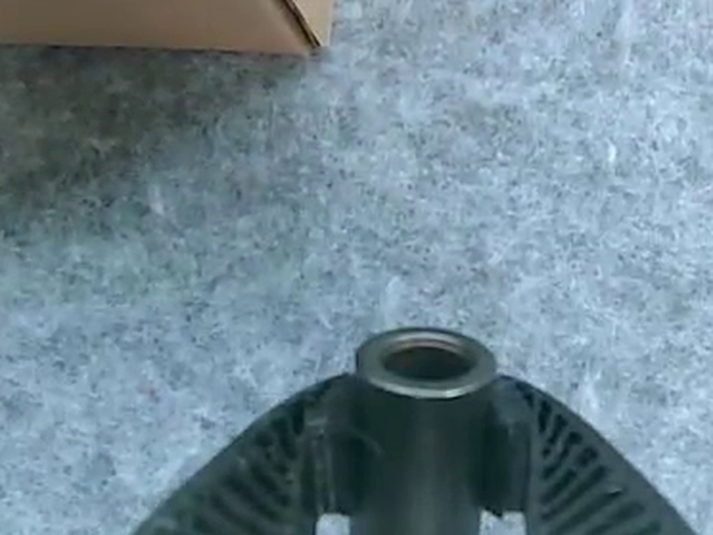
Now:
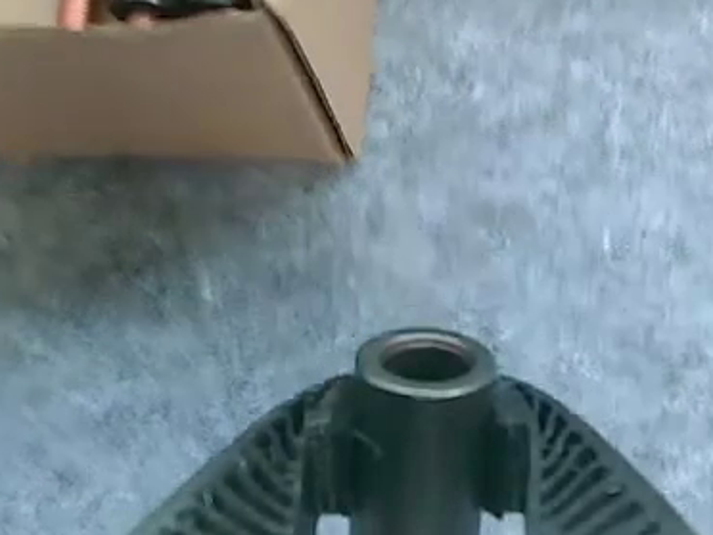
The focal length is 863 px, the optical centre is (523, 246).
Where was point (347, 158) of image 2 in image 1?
[314, 49]
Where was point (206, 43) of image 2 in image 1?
out of view
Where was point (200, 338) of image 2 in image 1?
[152, 255]
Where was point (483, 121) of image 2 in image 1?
[473, 7]
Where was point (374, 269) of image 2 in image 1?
[349, 180]
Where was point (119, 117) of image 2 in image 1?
[37, 4]
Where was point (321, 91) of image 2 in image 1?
out of view
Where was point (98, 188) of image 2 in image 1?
[24, 78]
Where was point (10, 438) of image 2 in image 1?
out of view
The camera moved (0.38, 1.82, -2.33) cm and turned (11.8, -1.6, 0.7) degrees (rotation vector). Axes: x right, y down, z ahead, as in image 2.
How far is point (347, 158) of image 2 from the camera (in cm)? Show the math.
Match in image 1: (314, 49)
Lens distortion: small
With the camera's turn undone = (314, 49) rotated by (-11.8, 1.6, -0.7) degrees = (343, 233)
Disparity in y = 233 - 158 = 75 px
Pixels from centre = 233 - 246 = -13 px
Depth = (focal length * move down - pixels from centre * move ahead) / disparity = (863 * 1.82 - (-13) * (-2.33)) / 75 = (1570.66 - 30.29) / 75 = 1540.37 / 75 = 20.5 cm
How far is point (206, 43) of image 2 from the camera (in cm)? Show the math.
Match in image 1: out of view, so can't triangulate
Estimated depth: about 15.6 cm
